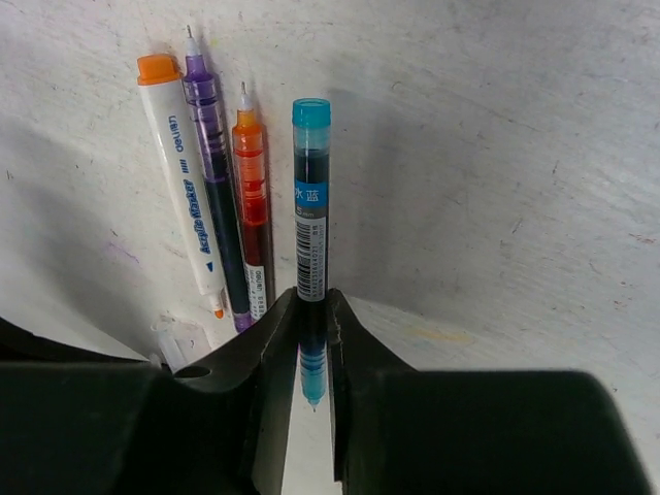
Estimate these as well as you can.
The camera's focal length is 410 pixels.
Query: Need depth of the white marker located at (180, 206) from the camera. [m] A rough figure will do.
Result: 0.15
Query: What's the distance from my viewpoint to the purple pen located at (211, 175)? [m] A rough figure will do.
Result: 0.14
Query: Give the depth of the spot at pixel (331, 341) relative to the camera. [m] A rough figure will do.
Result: 0.10
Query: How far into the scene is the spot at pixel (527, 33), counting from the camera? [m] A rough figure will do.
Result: 0.09
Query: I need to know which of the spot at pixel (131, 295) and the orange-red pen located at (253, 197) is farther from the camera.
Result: spot at pixel (131, 295)
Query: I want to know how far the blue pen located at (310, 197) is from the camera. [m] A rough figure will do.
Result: 0.12
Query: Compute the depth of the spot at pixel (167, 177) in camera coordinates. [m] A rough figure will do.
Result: 0.14
